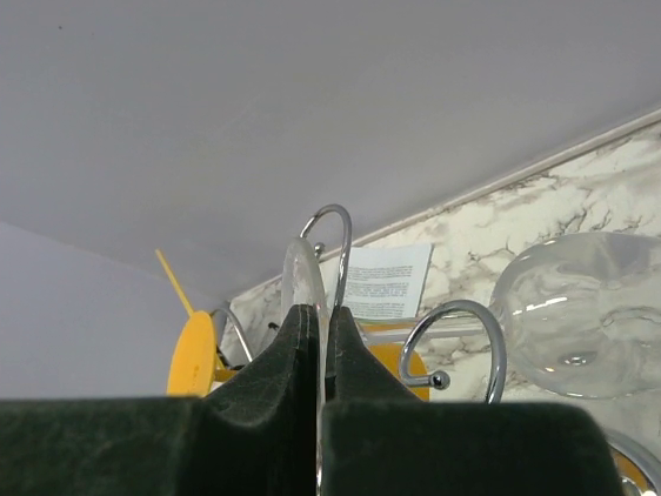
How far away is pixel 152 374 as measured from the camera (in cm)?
97.1

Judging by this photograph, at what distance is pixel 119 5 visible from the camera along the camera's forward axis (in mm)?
435

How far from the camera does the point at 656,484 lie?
13.13 inches

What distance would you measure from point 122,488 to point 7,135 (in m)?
0.763

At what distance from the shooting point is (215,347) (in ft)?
0.854

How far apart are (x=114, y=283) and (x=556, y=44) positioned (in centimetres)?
90.6

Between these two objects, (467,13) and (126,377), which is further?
(126,377)

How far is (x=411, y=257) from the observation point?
668mm

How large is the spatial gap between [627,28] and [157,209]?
687 mm

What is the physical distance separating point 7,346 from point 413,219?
74.4 centimetres

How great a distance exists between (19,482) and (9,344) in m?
0.982

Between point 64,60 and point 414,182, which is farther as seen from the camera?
point 414,182

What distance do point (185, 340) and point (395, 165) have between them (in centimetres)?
39.8

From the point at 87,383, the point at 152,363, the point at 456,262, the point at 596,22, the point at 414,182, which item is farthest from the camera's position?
the point at 152,363

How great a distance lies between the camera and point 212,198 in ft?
2.393

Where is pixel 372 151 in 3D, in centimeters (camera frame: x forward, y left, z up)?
(59.2, -5.4, 12.4)

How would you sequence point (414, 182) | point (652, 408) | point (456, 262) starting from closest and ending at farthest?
point (652, 408) → point (456, 262) → point (414, 182)

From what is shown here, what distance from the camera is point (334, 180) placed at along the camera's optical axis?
0.655 meters

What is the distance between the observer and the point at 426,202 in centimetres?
68.2

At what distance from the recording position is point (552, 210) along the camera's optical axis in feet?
1.715

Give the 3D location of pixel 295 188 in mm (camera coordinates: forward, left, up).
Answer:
(683, 51, 87)

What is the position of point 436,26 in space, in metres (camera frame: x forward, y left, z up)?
(0.428, -0.099, 0.207)
